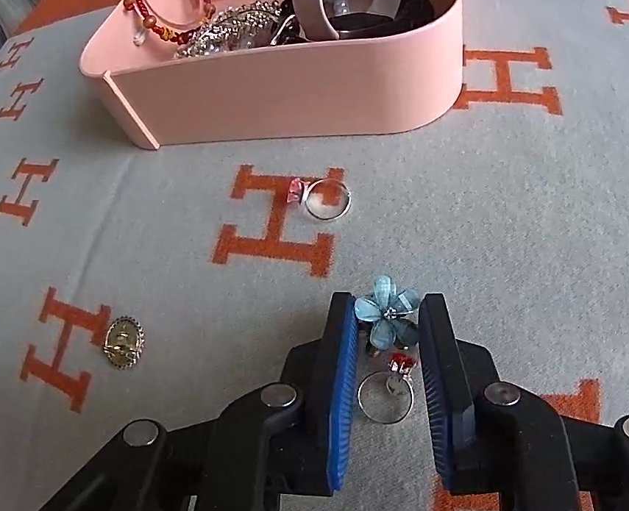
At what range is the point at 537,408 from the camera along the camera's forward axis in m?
0.069

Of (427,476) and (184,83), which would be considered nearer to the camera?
(427,476)

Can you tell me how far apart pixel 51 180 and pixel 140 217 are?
0.273 ft

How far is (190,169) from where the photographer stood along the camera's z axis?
0.193 meters

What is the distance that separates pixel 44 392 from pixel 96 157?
0.122 m

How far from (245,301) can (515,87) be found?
13.9 cm

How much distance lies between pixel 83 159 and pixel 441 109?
186 mm

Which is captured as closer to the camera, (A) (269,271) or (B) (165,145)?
(A) (269,271)

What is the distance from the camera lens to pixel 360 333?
136mm

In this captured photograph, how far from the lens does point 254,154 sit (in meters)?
0.187

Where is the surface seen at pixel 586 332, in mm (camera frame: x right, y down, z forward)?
(82, 26, 119)

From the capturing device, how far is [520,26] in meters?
0.185

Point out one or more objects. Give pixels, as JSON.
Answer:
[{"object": "blue flower ring", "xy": [386, 320]}]

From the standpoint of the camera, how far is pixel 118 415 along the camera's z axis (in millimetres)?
148

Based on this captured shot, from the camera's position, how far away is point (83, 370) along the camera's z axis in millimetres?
161

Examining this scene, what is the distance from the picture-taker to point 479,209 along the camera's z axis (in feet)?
0.486

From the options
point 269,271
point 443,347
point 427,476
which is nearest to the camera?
point 443,347

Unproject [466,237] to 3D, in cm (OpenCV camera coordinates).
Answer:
(5.0, -0.5, 14.5)
